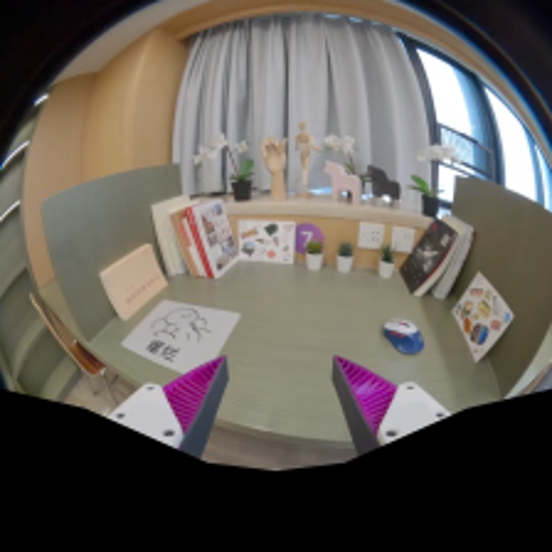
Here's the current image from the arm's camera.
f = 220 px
(1) Which of the point at column 173, row 306 and the point at column 402, row 255 is the camera farther from?
Solution: point at column 402, row 255
(2) Where along the depth axis is the point at column 282, row 442, counting from the camera (centimetres)? Digits only.
Solution: 27.3
(3) depth of the point at column 304, row 104
[centimetres] Digits only.
Solution: 80.7
(4) camera to the point at column 373, row 343 distance pls
[centimetres] Digits only.
Solution: 41.5
(5) Less than 23cm between the lens and the point at column 306, row 331? Answer yes or no.
Solution: no
